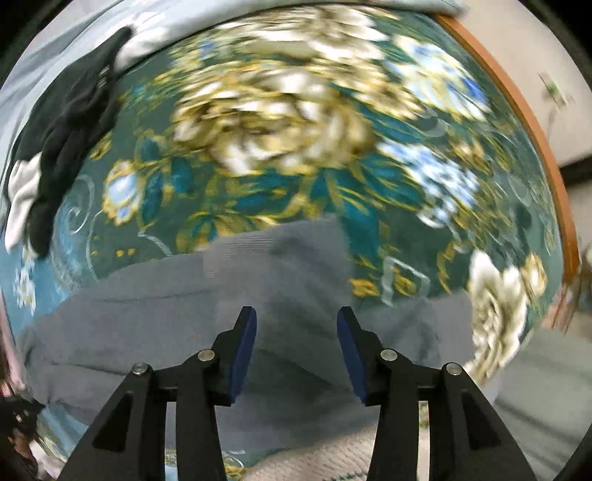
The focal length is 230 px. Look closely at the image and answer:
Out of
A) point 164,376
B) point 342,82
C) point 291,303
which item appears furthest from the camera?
point 342,82

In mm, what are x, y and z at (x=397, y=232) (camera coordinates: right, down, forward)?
(101, -19, 211)

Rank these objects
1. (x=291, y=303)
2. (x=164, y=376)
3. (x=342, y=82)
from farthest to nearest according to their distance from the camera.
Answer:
(x=342, y=82) > (x=291, y=303) > (x=164, y=376)

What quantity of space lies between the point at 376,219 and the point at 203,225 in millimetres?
167

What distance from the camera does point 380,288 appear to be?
209 mm

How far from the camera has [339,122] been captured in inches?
8.41

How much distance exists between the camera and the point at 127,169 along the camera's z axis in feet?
0.665

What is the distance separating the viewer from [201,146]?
0.206 metres

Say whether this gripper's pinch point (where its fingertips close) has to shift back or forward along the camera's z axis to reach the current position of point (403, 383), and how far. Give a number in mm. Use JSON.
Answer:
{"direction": "back", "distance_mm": 72}

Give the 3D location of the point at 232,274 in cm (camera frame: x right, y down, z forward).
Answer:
(-5.5, 2.0, 19.1)

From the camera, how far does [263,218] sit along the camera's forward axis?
20.7 cm

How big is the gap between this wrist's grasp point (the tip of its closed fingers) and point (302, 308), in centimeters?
6.2

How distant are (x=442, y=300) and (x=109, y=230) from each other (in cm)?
39.0

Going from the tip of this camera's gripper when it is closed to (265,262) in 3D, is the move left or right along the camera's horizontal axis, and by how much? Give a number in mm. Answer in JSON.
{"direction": "left", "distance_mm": 27}

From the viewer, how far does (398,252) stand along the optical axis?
21.0 cm

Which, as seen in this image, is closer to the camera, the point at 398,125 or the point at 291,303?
the point at 291,303

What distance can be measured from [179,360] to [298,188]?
197 millimetres

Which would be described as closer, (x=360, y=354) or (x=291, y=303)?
(x=360, y=354)

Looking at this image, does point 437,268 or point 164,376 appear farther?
point 437,268

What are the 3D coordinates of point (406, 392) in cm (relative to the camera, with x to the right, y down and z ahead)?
(3.3, 4.3, 5.3)

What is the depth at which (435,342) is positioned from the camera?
198 millimetres

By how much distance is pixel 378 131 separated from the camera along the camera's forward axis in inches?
8.49

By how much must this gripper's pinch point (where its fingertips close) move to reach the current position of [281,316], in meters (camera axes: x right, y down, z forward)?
(-0.014, 0.019, 0.059)

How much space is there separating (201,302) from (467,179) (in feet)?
1.086

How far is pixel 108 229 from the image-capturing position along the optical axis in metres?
0.201

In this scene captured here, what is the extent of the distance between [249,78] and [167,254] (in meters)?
0.223

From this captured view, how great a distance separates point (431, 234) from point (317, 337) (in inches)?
6.24
